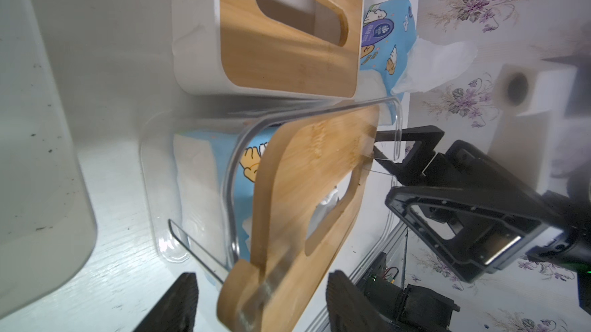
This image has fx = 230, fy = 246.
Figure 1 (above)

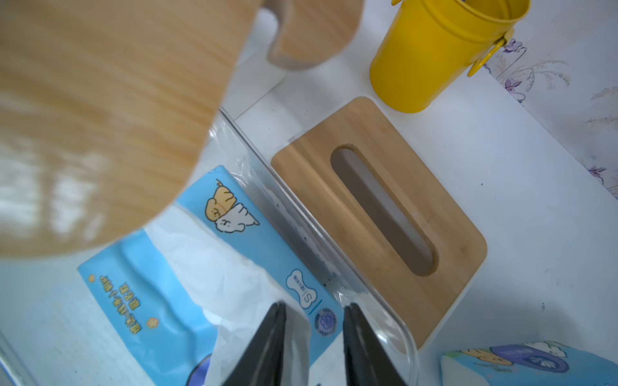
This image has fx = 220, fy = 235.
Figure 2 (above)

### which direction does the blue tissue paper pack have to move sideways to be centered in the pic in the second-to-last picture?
Left.

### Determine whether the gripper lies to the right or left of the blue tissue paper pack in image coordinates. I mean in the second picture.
Right.

